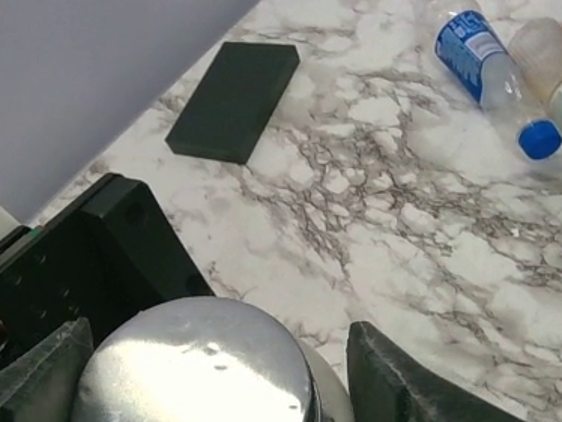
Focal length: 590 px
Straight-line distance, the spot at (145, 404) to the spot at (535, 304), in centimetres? about 42.0 cm
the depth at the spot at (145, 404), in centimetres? about 11.8 cm
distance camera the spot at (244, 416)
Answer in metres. about 0.113 m
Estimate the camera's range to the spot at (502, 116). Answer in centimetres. about 55.5 cm
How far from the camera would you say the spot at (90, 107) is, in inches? about 29.6 in
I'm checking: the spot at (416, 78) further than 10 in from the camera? yes
